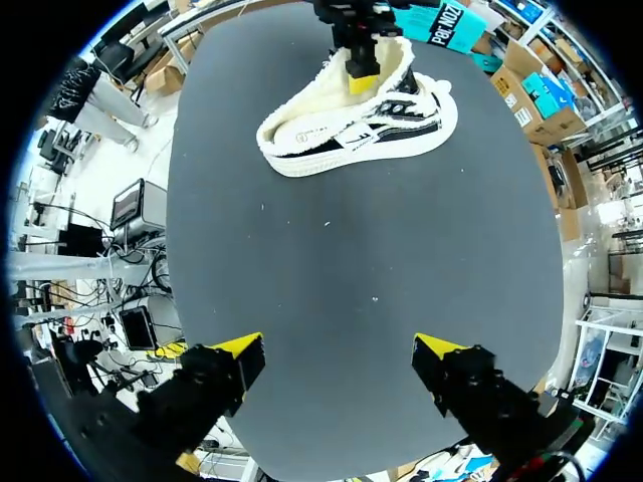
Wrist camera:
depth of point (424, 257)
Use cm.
23.0 centimeters from the camera.
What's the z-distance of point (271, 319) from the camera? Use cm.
The depth is 21.8 centimeters.
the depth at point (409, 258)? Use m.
Point (409, 258) sits about 0.229 meters away.
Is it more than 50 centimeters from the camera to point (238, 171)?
No
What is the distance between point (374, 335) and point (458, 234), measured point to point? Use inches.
Around 6.4 inches, point to point.
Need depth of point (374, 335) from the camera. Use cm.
Around 22.3 centimeters.
